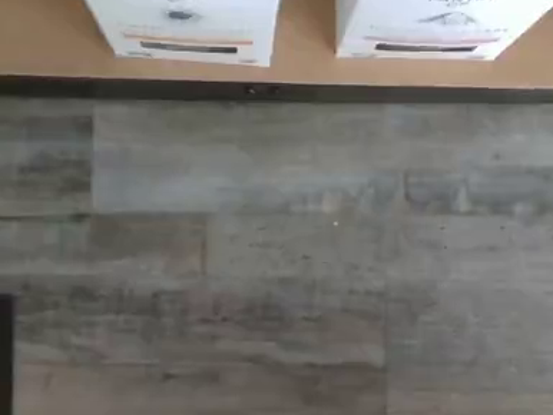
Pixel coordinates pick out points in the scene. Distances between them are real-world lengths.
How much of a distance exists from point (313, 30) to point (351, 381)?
0.282m

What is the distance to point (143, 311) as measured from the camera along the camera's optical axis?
27.92 inches

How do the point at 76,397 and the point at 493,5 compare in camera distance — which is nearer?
the point at 493,5

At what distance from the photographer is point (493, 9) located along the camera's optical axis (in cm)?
53.5

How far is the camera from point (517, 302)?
2.359ft

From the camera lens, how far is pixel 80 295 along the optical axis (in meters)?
0.709

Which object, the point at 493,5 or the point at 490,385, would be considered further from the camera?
the point at 490,385

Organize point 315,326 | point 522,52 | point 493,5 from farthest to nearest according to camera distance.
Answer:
point 315,326 > point 522,52 > point 493,5

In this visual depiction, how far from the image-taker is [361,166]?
728 mm

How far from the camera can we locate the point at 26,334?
704 millimetres

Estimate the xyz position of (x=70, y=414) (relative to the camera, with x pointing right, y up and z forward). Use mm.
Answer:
(-168, -169, 700)

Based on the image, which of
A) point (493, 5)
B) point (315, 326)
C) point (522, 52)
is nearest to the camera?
point (493, 5)

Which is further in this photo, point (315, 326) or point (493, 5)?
point (315, 326)

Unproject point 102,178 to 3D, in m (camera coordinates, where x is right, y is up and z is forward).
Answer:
(-0.147, 0.025, 0.721)

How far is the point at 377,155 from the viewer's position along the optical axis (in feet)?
2.393

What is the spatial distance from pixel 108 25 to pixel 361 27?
170mm

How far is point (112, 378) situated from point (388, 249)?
252 millimetres

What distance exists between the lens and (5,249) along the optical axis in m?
0.711

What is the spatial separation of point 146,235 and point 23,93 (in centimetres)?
16.1

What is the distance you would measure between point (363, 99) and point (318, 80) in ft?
0.242

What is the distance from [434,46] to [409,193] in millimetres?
149

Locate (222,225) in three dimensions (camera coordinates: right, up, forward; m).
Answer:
(-0.045, -0.015, 0.719)

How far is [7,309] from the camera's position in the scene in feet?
2.315
